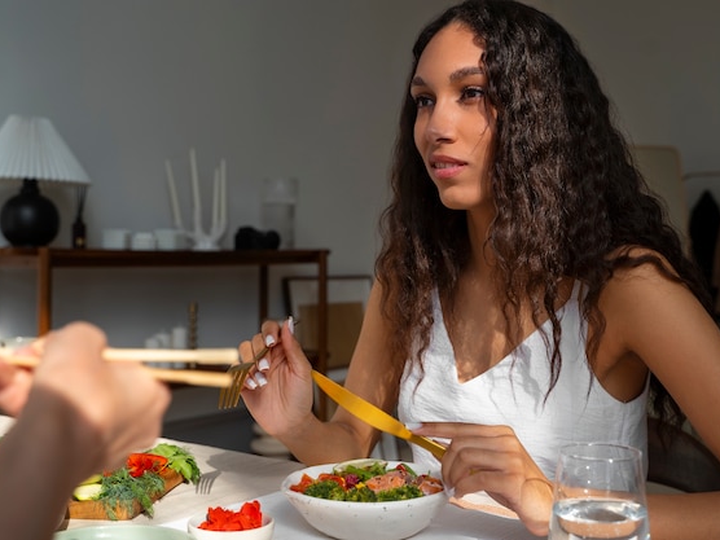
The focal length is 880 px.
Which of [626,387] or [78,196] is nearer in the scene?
[626,387]

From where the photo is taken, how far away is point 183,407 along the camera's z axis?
3.84 m

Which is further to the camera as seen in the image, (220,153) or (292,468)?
(220,153)

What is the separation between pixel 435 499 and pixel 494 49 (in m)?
0.78

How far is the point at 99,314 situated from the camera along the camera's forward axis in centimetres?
357

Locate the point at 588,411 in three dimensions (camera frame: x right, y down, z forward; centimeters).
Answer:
(38, 24, 147)

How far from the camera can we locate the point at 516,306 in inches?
60.4

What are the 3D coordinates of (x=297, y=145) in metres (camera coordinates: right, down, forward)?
(-0.31, -0.61, 4.33)

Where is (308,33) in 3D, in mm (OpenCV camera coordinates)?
(-255, -1184, 4383)

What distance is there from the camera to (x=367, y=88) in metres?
4.68

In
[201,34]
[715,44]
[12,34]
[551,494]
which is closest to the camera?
[551,494]

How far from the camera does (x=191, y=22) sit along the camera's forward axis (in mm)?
3854

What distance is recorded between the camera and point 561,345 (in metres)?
1.49

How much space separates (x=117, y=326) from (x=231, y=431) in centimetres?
82

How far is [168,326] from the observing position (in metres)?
3.82

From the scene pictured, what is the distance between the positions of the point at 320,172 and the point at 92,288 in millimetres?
1385

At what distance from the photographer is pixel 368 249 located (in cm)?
474

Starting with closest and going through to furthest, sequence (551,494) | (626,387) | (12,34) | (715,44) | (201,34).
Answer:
(551,494), (626,387), (12,34), (201,34), (715,44)

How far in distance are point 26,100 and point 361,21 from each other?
6.48 ft

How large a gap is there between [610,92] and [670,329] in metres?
4.64

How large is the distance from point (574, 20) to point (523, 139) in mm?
4437

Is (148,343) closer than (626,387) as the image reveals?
No

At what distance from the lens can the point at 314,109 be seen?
14.5ft
